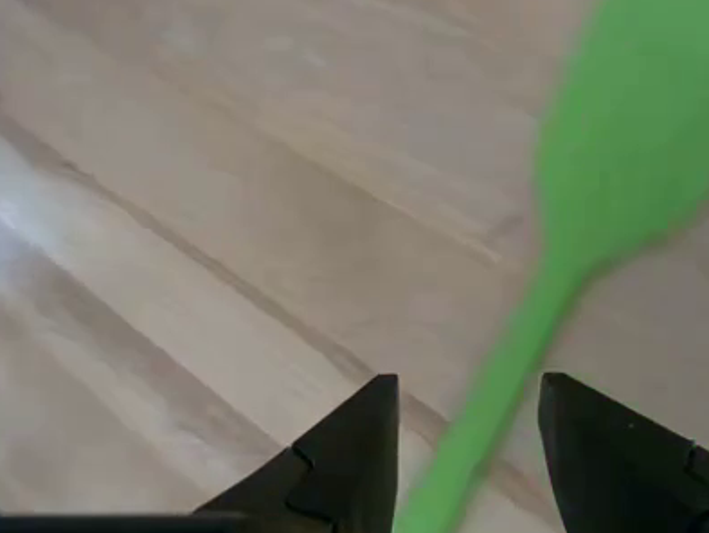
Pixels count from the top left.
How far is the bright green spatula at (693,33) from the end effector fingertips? I estimate 8.2 centimetres.
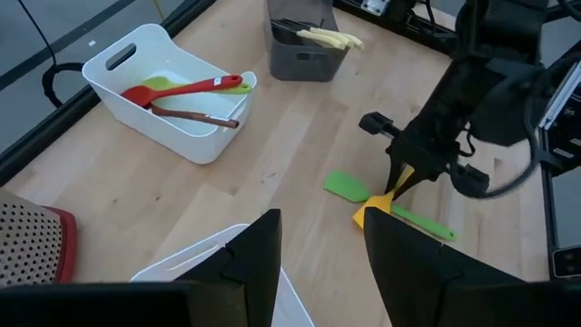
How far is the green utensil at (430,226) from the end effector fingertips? I estimate 36.2 centimetres.
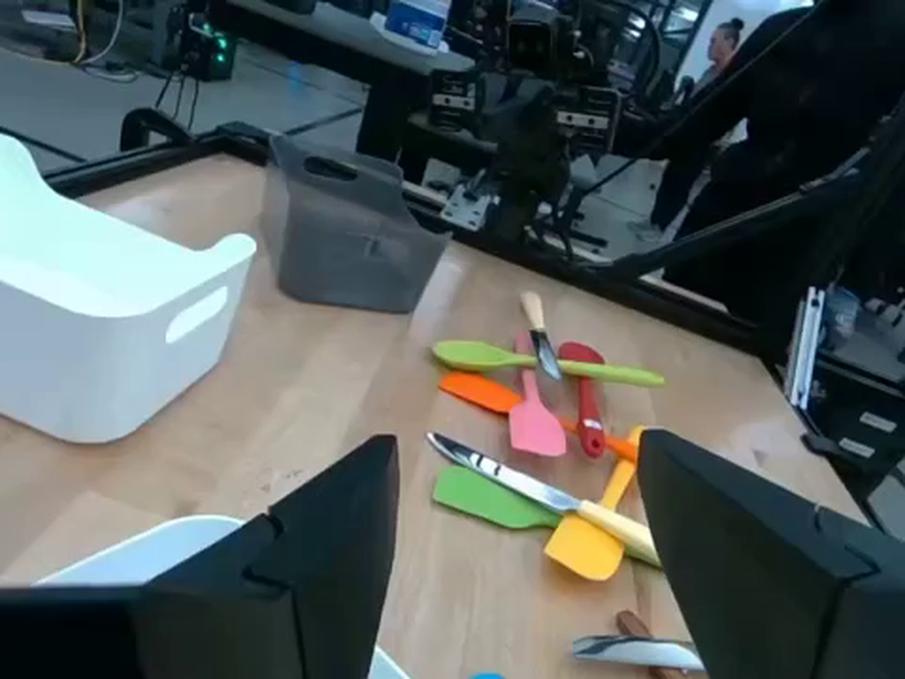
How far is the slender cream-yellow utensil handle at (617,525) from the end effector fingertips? I estimate 25.6 centimetres.
